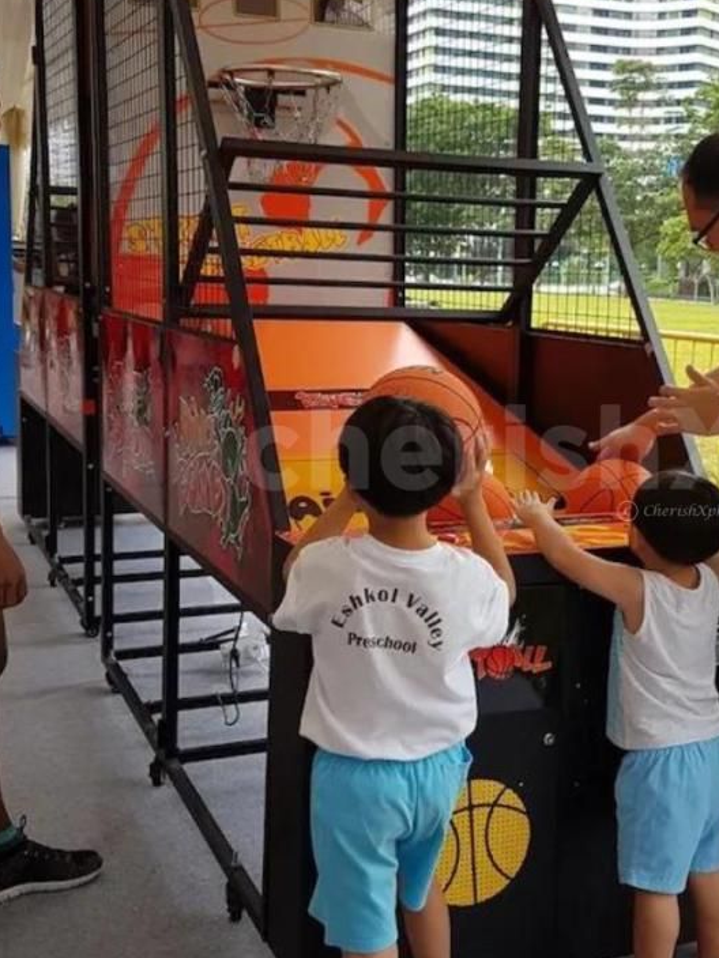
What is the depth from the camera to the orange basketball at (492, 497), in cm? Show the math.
Edge pixels: (431, 530), (504, 484)
True span across the view ≈ 16.4 cm
Apparent span = √((504 - 431)² + (530 - 484)²) = 86 px
Focal length ≈ 1240 px
Depth = focal length × true span / apparent span = 1240 × 16.4 / 86 = 236.5 cm
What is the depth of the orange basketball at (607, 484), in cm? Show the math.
Edge pixels: (554, 506), (649, 473)
True span across the view ≈ 20.5 cm
Apparent span = √((649 - 554)² + (506 - 473)²) = 101 px
Depth = focal length × true span / apparent span = 1240 × 20.5 / 101 = 251.7 cm
